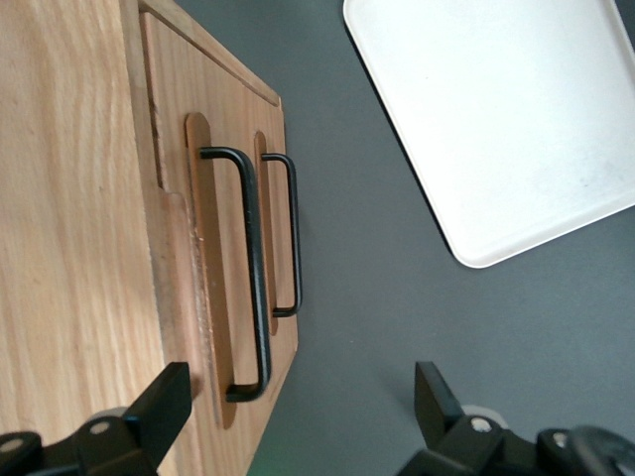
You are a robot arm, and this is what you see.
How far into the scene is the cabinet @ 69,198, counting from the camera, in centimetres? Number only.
18.6
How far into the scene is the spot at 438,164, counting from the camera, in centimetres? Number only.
48.0
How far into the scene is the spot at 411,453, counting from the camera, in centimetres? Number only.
55.8
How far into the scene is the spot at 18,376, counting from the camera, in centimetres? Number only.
21.1
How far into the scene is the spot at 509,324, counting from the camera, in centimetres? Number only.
50.6
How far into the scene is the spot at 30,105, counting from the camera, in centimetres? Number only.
18.1
